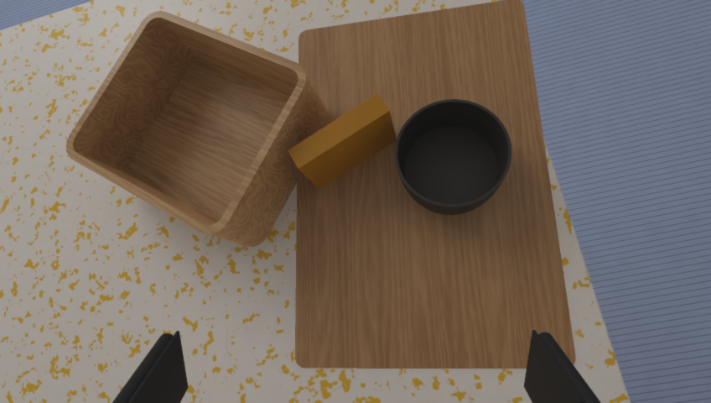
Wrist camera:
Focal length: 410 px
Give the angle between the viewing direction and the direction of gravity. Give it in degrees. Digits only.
18
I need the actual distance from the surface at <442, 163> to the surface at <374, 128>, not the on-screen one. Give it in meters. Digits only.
0.084
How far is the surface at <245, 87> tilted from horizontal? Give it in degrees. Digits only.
0
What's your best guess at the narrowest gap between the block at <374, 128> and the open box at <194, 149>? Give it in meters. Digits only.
0.009
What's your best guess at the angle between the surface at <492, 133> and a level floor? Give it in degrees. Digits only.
86
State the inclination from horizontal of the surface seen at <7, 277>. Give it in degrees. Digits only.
0
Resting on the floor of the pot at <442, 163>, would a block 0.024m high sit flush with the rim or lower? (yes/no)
Yes.
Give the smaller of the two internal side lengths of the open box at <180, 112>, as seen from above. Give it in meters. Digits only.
0.168
